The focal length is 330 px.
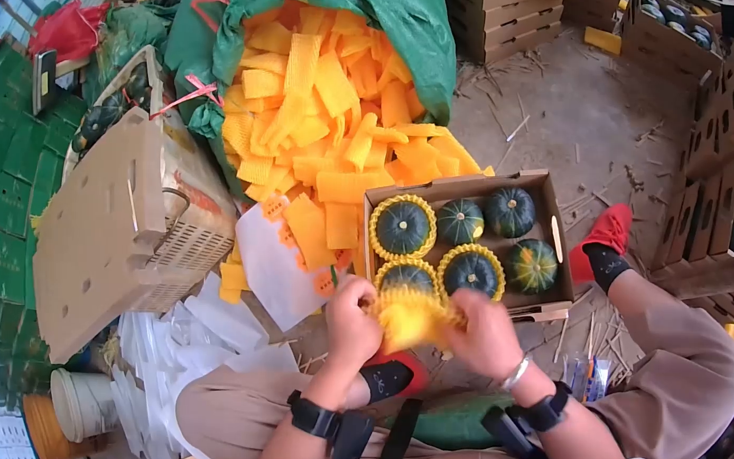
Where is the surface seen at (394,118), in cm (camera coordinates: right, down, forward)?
(5.4, -24.2, 67.9)

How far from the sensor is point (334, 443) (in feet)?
1.01

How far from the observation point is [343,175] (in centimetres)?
61.4

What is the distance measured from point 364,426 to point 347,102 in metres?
0.55

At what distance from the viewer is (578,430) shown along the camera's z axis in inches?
9.14

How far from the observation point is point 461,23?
0.71 m

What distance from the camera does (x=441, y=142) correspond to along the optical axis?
0.63m

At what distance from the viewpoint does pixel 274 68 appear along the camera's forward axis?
22.52 inches

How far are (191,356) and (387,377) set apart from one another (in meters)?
0.55

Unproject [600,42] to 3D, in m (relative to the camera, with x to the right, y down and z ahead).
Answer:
(0.701, -0.631, 0.709)

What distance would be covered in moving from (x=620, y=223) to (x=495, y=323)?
17.71 inches

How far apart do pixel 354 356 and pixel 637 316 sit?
1.420 feet

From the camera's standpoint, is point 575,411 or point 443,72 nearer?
point 575,411

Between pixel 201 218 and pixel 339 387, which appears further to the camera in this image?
pixel 201 218

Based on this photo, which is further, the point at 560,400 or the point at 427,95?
the point at 427,95

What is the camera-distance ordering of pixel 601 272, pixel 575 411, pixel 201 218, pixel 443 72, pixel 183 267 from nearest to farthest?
pixel 575 411
pixel 601 272
pixel 443 72
pixel 201 218
pixel 183 267

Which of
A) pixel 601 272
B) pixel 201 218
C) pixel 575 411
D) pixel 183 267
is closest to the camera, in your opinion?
pixel 575 411

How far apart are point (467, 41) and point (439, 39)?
31.1 centimetres

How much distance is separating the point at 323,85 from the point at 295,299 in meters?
0.46

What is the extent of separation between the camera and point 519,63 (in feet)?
2.48

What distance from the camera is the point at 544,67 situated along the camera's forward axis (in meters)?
0.74

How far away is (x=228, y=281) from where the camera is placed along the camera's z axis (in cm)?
76.4

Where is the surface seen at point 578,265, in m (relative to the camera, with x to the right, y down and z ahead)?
(0.437, 0.070, 0.571)
